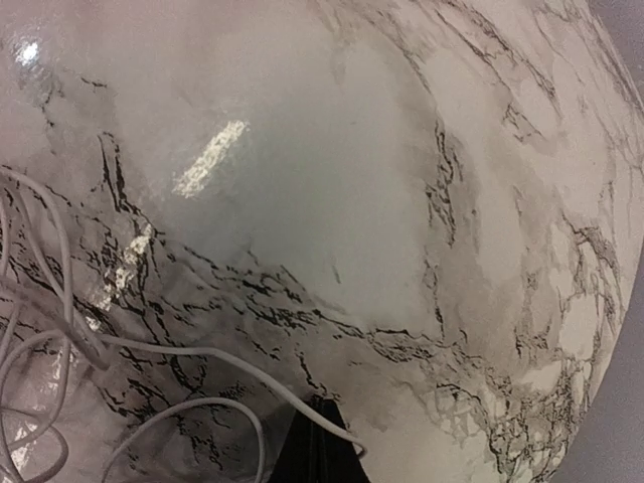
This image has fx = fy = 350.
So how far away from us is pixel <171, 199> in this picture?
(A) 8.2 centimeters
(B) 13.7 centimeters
(A) 8.2 centimeters
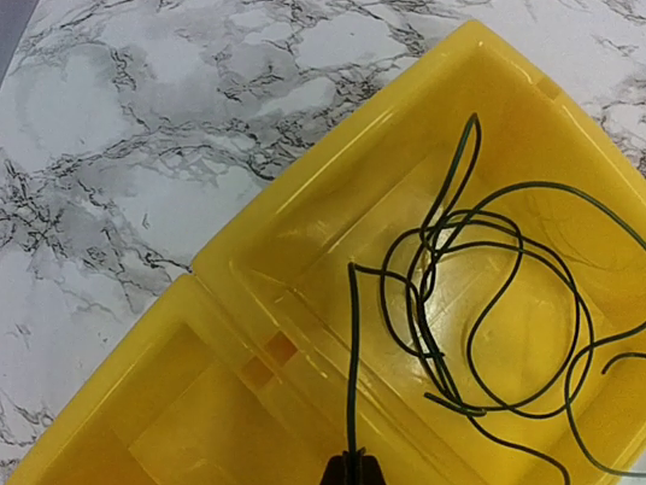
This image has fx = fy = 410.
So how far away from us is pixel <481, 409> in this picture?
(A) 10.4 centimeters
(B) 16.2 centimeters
(B) 16.2 centimeters
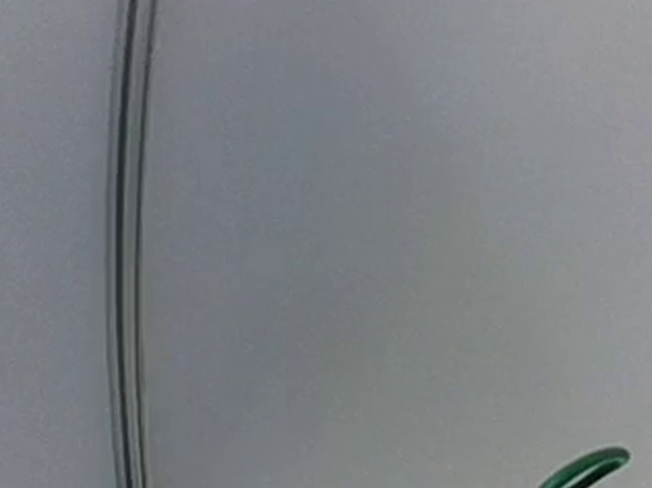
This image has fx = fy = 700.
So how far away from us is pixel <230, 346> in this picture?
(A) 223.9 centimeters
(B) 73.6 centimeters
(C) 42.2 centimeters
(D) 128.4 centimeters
(B) 73.6 centimeters
